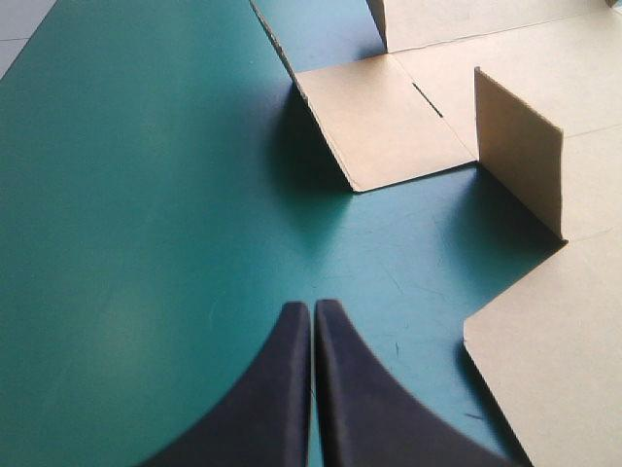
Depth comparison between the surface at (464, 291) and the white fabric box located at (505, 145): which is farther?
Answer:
not visible
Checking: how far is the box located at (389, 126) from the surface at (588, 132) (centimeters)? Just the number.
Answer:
16.3
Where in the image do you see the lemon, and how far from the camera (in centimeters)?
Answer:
lemon not found
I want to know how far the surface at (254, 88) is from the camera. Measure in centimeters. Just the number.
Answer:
48.3
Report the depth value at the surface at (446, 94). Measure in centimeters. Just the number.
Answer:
45.4
